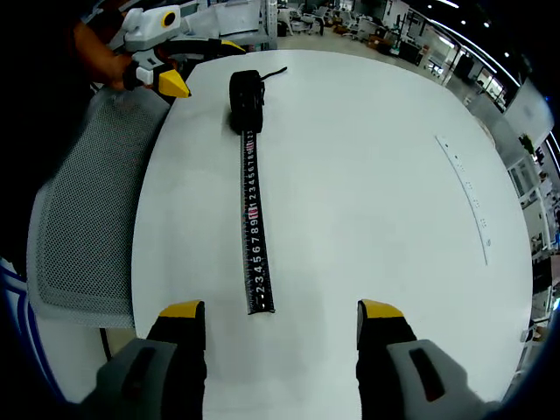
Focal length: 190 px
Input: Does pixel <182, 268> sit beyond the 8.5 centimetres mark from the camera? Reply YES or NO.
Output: YES
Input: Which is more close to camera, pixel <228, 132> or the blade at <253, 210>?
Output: The blade at <253, 210>
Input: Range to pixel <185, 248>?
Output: Around 19.1 centimetres
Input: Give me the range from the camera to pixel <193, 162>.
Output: Around 23.7 centimetres
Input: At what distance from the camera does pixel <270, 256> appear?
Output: Around 19.0 centimetres
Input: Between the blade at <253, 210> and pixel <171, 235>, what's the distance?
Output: Around 10.8 centimetres
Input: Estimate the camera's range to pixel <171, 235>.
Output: Around 19.7 centimetres
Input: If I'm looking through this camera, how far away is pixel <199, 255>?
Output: Around 18.9 centimetres
